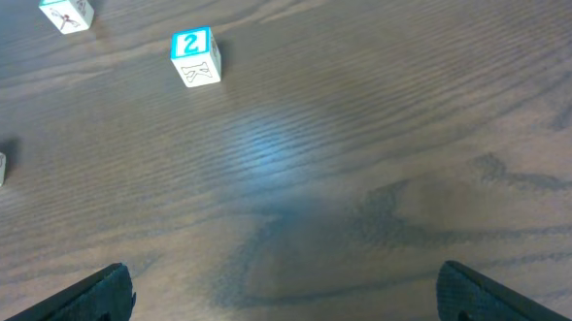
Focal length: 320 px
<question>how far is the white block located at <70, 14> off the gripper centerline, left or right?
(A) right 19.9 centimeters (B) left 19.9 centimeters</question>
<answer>B</answer>
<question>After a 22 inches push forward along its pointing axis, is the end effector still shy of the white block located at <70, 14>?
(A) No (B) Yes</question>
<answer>A</answer>
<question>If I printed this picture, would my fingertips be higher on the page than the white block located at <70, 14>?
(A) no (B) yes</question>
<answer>A</answer>
